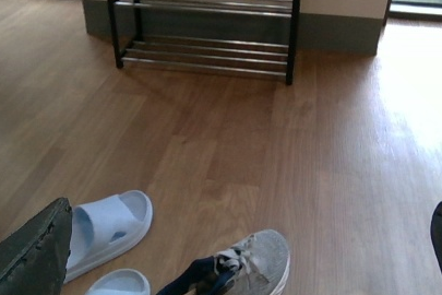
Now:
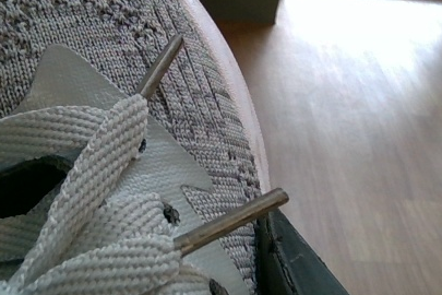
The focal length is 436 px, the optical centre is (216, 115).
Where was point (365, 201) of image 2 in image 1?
out of view
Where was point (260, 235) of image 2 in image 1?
on the gripper
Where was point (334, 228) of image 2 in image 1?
out of view
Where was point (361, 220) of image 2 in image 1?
out of view
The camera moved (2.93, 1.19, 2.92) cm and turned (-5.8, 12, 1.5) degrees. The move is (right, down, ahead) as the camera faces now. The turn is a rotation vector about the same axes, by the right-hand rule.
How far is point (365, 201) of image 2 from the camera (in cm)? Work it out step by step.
Same point in image 1: out of view, so can't triangulate
Estimated depth: about 75.6 cm
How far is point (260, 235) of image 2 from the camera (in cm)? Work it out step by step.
Same point in image 1: it moves with the camera, so can't triangulate
Estimated depth: about 8.4 cm
